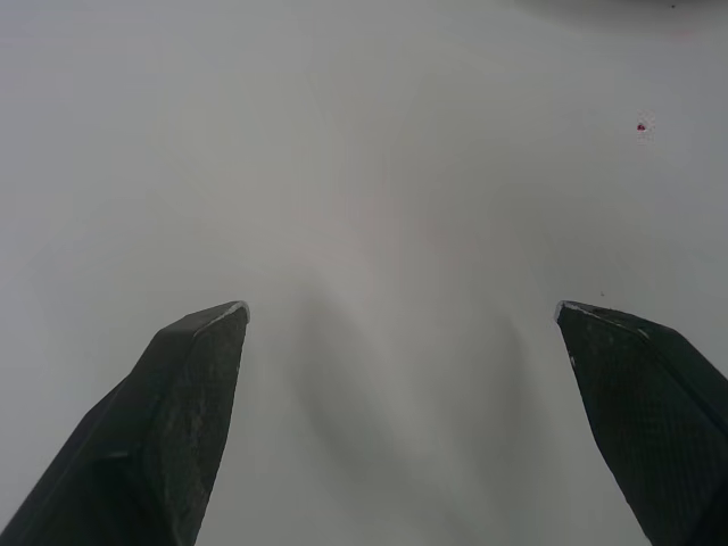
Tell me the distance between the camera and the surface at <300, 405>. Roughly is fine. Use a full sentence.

In camera coordinates, the surface at <300, 405> has a depth of 13 cm.

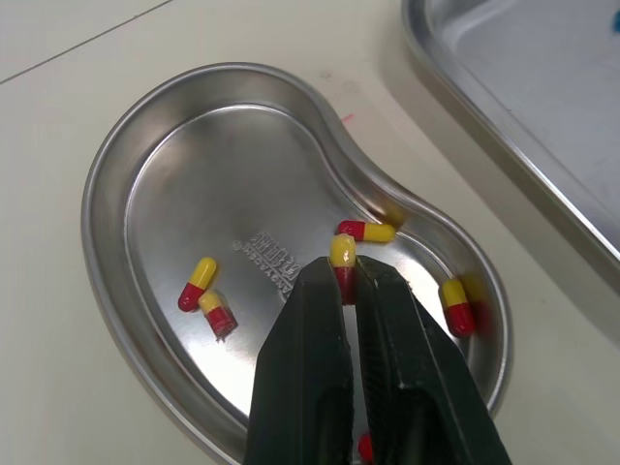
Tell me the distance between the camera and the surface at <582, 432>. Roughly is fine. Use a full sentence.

In camera coordinates, the surface at <582, 432> has a depth of 13 cm.

